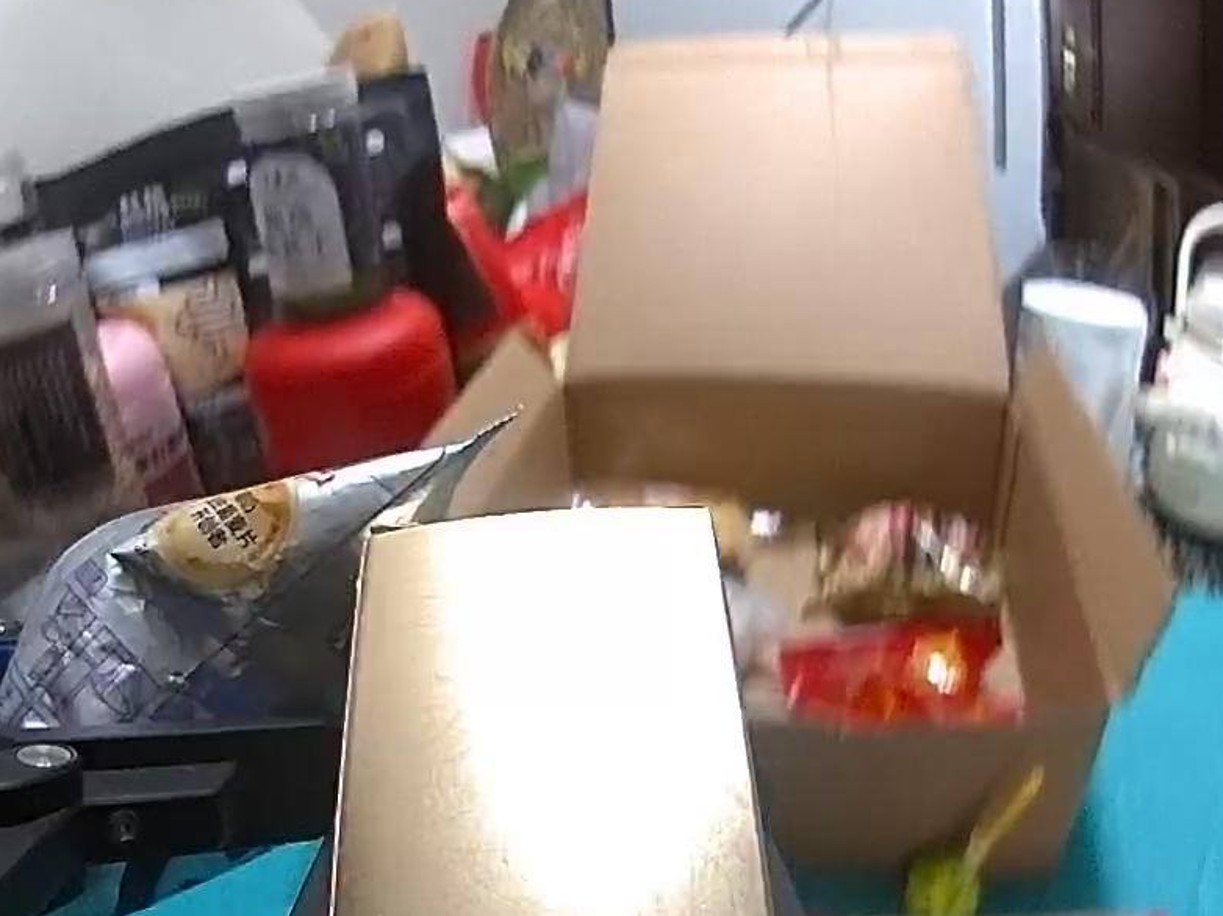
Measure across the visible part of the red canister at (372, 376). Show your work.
Actual size ≈ 9.6 cm
Endpoints: (253, 407), (449, 357)
Size in the image = √((449 - 253)² + (407 - 357)²) = 202 px
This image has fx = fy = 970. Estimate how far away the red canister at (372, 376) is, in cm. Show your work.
Depth = focal length · actual size / size in the image = 970 · 9.6 / 202 = 46.1 cm
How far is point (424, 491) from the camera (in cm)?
13.8
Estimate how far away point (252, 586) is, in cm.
13.0
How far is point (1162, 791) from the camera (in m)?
0.329
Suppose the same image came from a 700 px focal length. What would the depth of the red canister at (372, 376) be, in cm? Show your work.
Depth = focal length · actual size / size in the image = 700 · 9.6 / 202 = 33.3 cm
